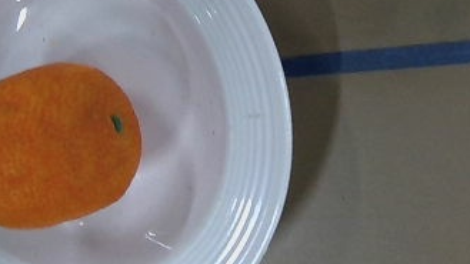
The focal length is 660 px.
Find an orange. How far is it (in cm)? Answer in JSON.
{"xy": [50, 136], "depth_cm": 26.8}
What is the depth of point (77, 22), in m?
0.322
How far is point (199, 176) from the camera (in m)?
0.311
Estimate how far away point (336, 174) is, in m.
0.304
